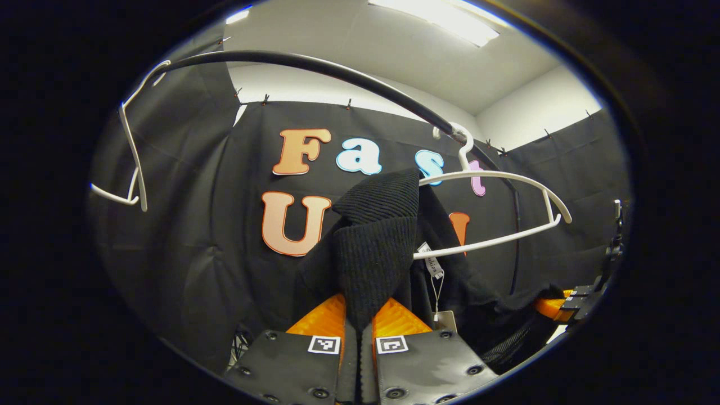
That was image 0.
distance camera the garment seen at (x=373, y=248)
Its depth is about 0.107 m.
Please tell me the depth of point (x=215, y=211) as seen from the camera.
The depth is 0.700 m.
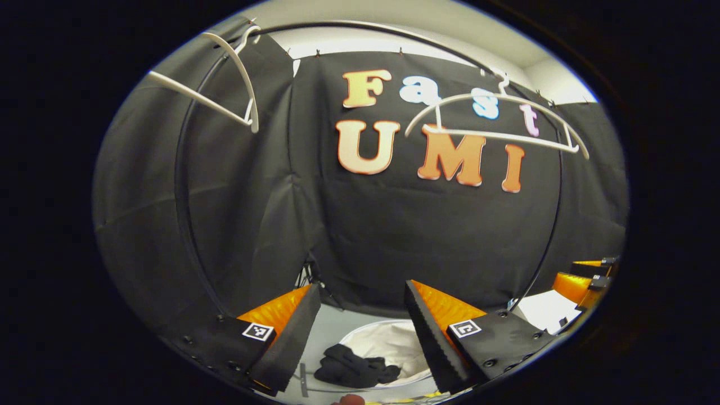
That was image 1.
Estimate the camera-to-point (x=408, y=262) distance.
Maybe 1.023 m.
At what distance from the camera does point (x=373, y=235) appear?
Point (x=373, y=235) sits about 1.033 m away.
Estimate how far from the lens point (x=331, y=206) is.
Roughly 1.065 m.
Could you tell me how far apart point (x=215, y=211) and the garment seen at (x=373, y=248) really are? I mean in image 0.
That's roughly 0.945 m.
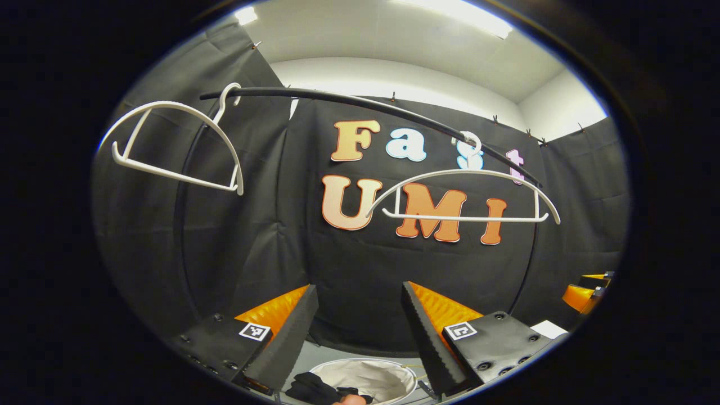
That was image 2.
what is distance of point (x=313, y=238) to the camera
Approximately 1.054 m.
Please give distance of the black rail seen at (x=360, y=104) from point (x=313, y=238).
That's roughly 0.956 m.
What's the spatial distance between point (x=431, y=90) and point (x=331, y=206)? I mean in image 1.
roughly 0.983 m
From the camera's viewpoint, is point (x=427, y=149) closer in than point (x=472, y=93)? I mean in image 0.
Yes
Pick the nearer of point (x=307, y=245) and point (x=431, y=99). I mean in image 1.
Point (x=431, y=99) is nearer.
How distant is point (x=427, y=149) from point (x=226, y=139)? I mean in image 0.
About 1.220 m.
